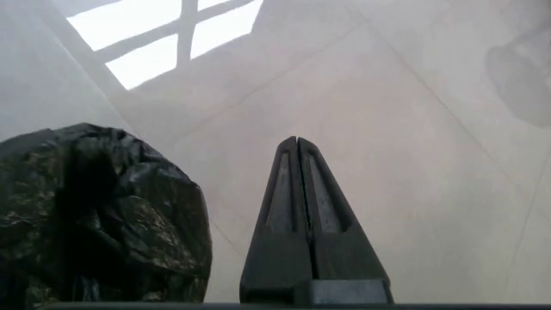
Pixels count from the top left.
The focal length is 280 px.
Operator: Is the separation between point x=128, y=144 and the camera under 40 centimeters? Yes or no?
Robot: Yes.
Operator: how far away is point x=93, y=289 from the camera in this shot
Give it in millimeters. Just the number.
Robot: 271
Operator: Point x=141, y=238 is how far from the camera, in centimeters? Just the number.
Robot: 26.2
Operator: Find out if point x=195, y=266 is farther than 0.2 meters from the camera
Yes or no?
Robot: Yes.
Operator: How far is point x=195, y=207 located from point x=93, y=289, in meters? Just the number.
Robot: 0.122
